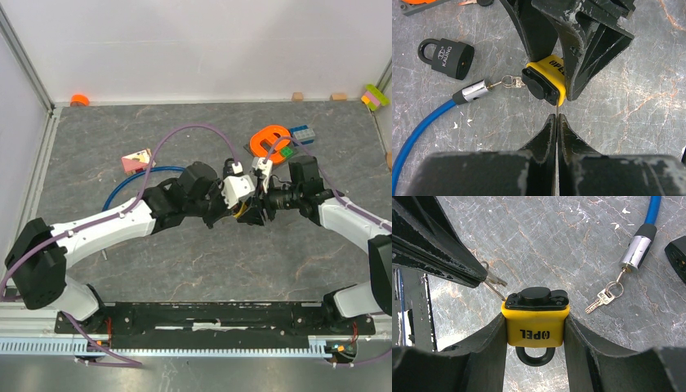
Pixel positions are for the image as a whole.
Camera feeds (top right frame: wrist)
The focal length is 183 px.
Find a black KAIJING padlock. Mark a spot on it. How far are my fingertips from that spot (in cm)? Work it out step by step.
Where the fingertips would meet: at (557, 118), depth ~ 14.9 cm
Black KAIJING padlock: at (447, 57), depth ~ 27.4 cm
Ahead = object depth - fingertip depth = 27.4 - 14.9 = 12.5 cm
Right of the fingertips ~ -16.7 cm
Down from the fingertips ~ -7.7 cm
Total distance = sqrt(ahead**2 + right**2 + down**2) = sqrt(12.5**2 + (-16.7)**2 + (-7.7)**2) = 22.2 cm
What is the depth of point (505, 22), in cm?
29.8
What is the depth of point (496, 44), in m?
0.298
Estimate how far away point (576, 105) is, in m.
0.284
